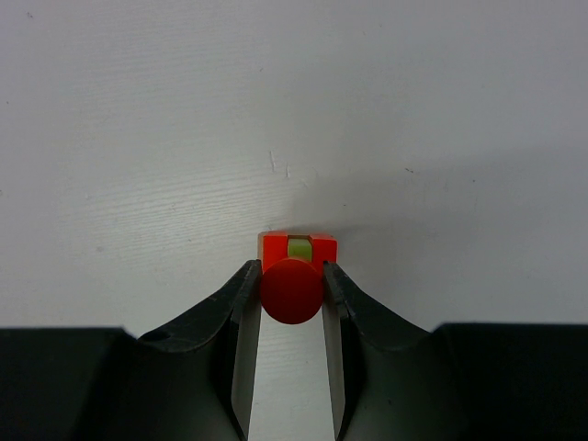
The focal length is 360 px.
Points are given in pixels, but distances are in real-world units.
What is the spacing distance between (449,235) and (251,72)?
186mm

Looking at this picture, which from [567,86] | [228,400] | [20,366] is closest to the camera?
[20,366]

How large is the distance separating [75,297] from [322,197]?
0.197 m

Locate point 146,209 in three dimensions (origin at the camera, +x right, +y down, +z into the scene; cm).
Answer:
(-10.5, -0.7, 26.3)

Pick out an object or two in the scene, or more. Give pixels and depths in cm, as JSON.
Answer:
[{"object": "wood block tower", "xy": [292, 292], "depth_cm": 13.2}]

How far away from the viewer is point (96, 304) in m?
0.266

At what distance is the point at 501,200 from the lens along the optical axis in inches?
10.24

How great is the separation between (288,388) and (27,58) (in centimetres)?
30.8

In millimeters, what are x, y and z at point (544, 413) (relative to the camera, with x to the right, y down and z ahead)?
(20, 16, 29)

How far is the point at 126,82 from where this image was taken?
0.855 ft

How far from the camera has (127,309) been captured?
26.6cm

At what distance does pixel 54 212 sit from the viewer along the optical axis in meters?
0.264

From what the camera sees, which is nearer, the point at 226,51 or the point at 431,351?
the point at 431,351

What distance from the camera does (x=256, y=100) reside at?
0.853ft

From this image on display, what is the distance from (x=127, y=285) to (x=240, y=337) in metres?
0.211

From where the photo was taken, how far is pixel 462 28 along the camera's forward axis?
0.843ft

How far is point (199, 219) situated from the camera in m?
0.263

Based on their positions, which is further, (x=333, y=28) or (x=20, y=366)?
(x=333, y=28)
